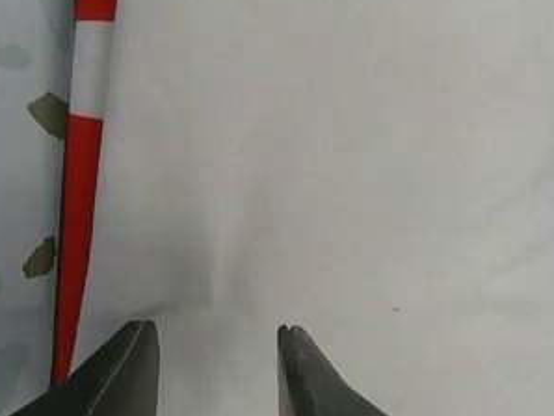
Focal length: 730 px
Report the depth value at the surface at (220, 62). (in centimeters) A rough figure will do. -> The depth is 17 centimeters.
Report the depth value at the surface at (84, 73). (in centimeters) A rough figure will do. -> The depth is 15 centimeters.
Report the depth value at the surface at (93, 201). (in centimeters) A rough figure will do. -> The depth is 16 centimeters.
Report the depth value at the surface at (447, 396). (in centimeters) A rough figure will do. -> The depth is 23 centimeters.
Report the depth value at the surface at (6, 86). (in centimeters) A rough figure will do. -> The depth is 15 centimeters.
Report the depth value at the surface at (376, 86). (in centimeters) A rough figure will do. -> The depth is 19 centimeters.
